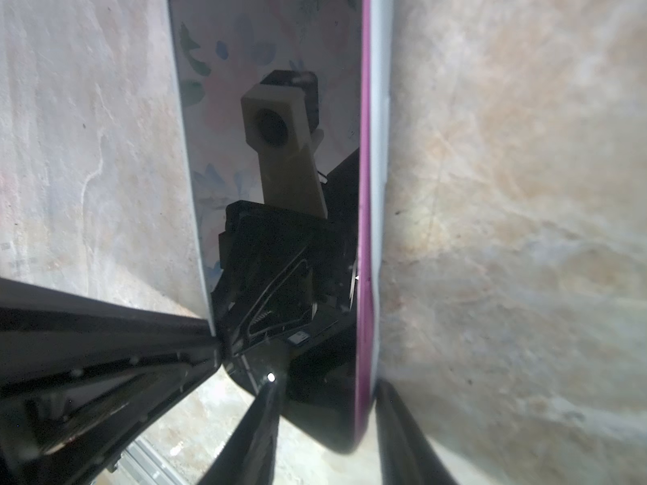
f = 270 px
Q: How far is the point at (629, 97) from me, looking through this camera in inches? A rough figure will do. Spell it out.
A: Two inches.
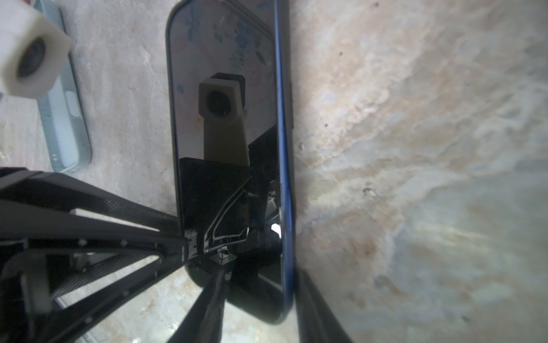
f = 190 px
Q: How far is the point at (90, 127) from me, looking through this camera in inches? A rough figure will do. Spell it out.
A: Seven inches.
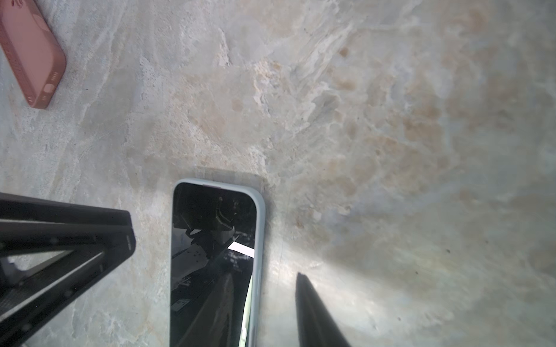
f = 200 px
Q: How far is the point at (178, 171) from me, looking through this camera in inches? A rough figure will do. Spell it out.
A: Six inches.
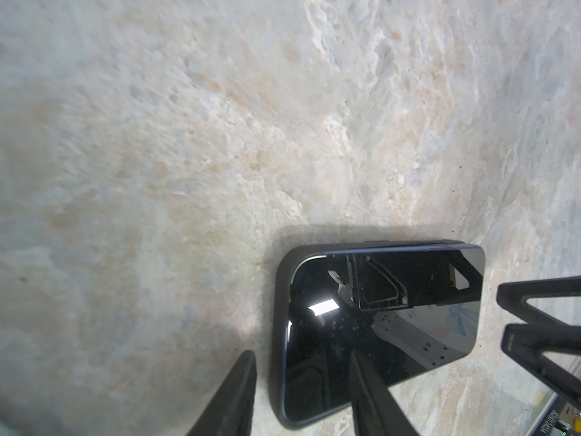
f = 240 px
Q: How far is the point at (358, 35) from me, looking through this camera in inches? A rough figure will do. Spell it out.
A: Five inches.
